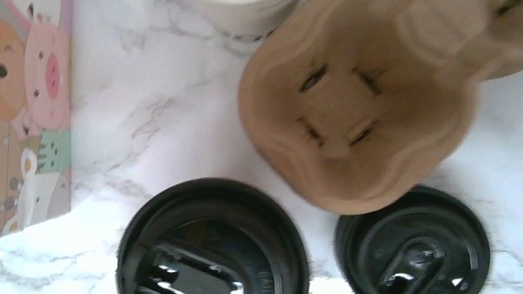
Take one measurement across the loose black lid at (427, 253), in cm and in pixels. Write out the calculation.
Physical size ≈ 8.6 cm
Edge pixels: (349, 285), (484, 231)
Apparent size = √((484 − 349)² + (285 − 231)²) = 145 px
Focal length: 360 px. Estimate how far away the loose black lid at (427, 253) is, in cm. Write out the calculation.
Depth = focal length × physical size ÷ apparent size = 360 × 8.6 ÷ 145 = 21.4 cm
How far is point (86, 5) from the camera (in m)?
0.269
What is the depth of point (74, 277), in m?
0.287
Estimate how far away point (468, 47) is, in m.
0.175
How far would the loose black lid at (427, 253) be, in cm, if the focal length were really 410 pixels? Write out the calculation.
Depth = focal length × physical size ÷ apparent size = 410 × 8.6 ÷ 145 = 24.3 cm
